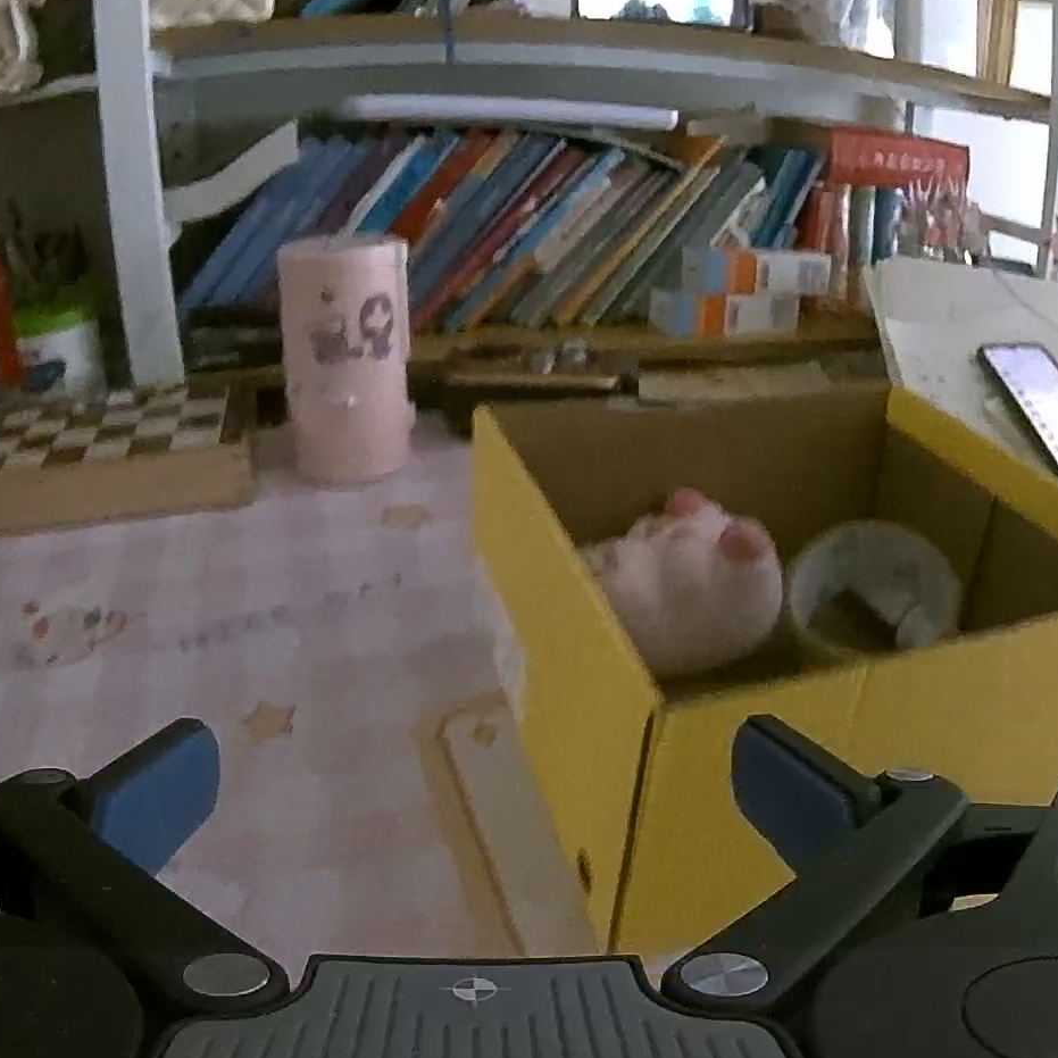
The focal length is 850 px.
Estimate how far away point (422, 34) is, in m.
0.595
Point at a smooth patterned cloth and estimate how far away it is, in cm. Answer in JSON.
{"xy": [269, 647], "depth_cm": 42.1}
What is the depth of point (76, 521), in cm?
53.1
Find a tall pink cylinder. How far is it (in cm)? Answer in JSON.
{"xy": [344, 357], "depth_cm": 54.1}
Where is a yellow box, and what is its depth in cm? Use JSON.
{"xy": [693, 799], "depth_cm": 21.7}
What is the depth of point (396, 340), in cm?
55.9
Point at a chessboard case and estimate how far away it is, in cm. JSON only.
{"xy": [67, 448], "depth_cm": 53.7}
